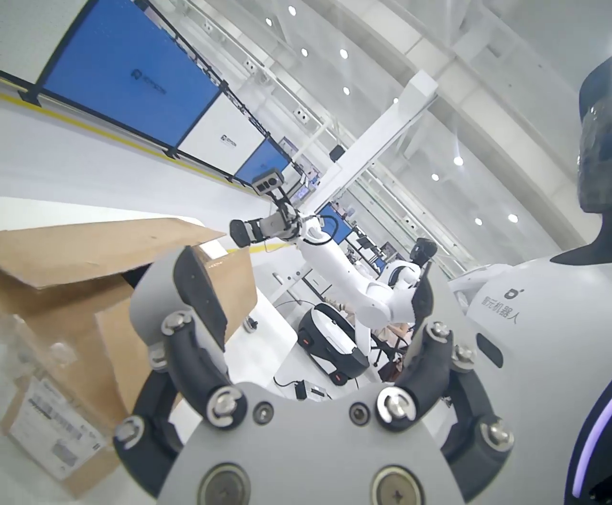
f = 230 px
What distance separates the spot at <395, 373> from the camera? A rough figure will do. Spell it out.
two hundred forty-eight centimetres
Would you say the spot at <157, 158> is behind the spot at <225, 203>, depth-wise, from the camera's view? True or false?
false
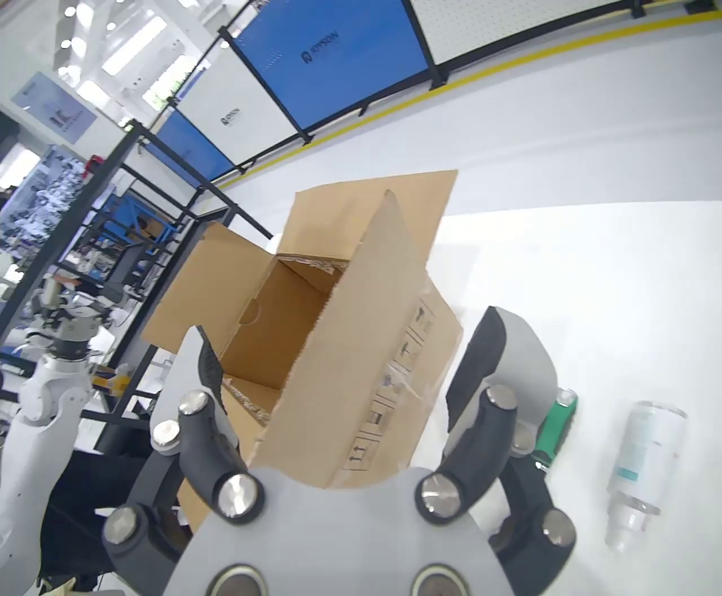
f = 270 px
What distance separates the spot at <594, 426> from the camera? A rough figure will do. Spell it out.
twenty-seven centimetres
Would you say the spot at <185, 421> is behind the spot at <405, 392>, depth-wise, from the camera's view? True or false?
false
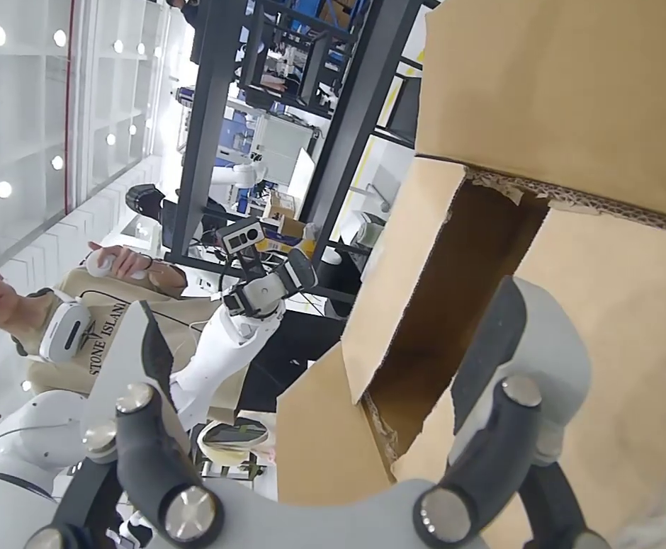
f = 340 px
What distance separates the box at pixel <636, 332> from the camera? A rough figure will do. Spell it out.
thirteen centimetres
Would you say the spot at <489, 47> is behind the spot at <279, 233>, depth-wise, from the camera's view? True or false?
false
